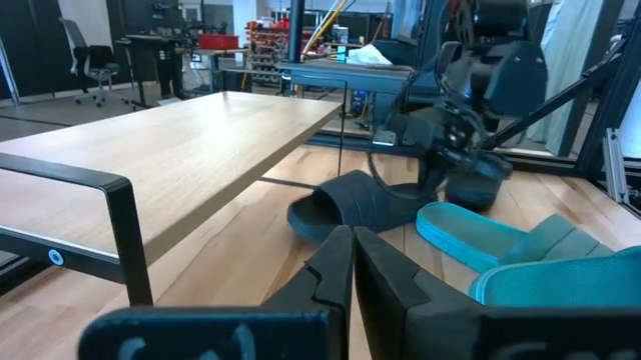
Can you tell if the surface at [219, 276] is more than 9 in away from the camera? Answer yes or no. Answer: Yes.
Which of the surface at [62, 60] and the surface at [334, 251] is at the front, depth-wise? Answer: The surface at [334, 251].
Is the surface at [53, 41] farther from the camera than the surface at [68, 322], or is it the other way around? Answer: The surface at [53, 41].
What's the depth to the surface at [31, 321] in inches? Answer: Approx. 10.2 in.
Depth to the surface at [260, 292], please. I need it in inches. Answer: Approx. 11.6 in.
